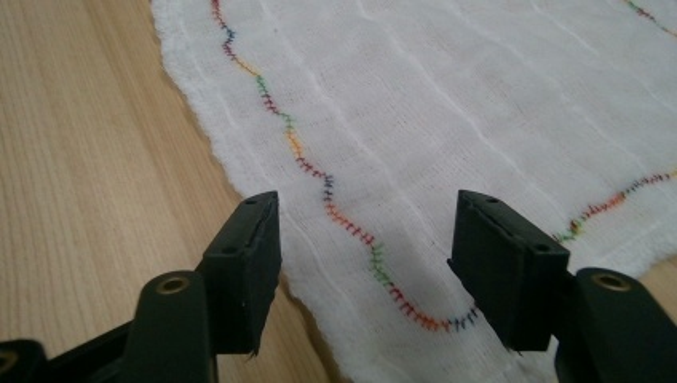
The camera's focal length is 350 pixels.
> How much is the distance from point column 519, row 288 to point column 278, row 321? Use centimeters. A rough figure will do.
Straight line: 7 centimeters.
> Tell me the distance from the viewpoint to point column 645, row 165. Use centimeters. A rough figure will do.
Roughly 15 centimeters.
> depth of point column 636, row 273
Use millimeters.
The depth is 128 millimeters.
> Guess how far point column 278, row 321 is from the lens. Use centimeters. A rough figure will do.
It's about 11 centimeters away.
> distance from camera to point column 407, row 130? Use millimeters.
Somewhere near 150 millimeters.
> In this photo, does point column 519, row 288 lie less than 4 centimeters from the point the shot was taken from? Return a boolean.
false
